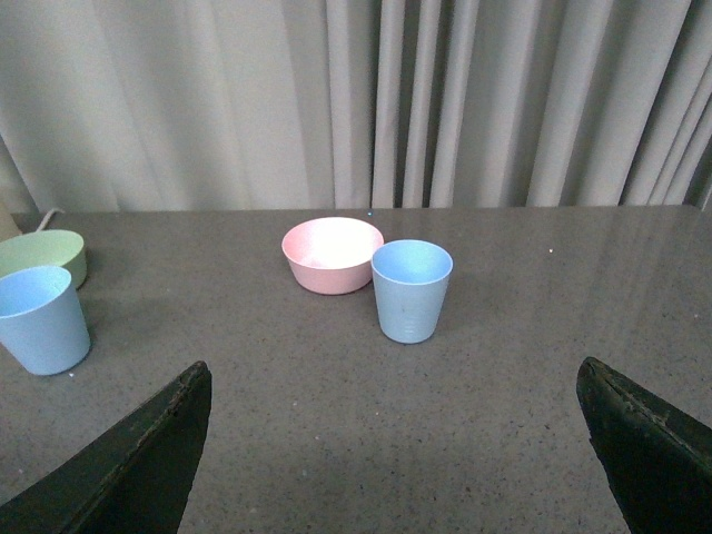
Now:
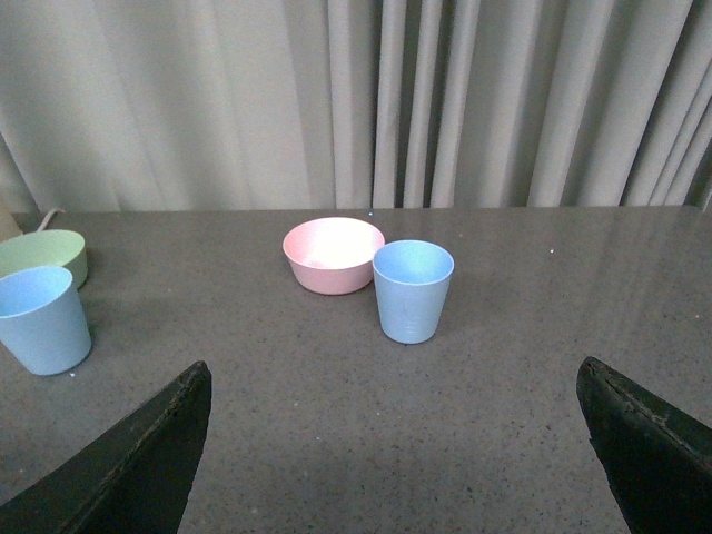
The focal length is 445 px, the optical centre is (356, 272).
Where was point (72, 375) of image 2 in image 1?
[71, 375]
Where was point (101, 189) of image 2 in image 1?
[101, 190]
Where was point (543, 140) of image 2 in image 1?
[542, 140]
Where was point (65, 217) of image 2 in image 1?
[64, 217]
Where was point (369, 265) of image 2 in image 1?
[368, 265]
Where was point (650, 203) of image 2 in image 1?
[649, 202]
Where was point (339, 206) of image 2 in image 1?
[338, 206]
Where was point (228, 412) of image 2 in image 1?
[227, 412]
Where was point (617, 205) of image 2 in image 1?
[617, 204]
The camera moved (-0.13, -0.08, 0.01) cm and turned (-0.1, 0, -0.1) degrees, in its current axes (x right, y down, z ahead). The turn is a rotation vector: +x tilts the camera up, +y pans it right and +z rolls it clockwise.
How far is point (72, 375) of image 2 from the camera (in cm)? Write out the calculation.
In image 1: (71, 375)
Lens distortion: small
With the camera's turn undone = (71, 375) rotated by (0.1, 0, 0.1) degrees = (71, 374)
Disparity in x = 71 - 72 = -1 px, too small to triangulate
Estimated depth: about 41.3 cm
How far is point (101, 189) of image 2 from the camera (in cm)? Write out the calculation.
In image 1: (101, 190)
Lens distortion: small
With the camera's turn undone = (101, 190) rotated by (0.1, 0, 0.1) degrees = (101, 189)
Disparity in x = 101 - 101 = 0 px, too small to triangulate
Estimated depth: about 72.3 cm
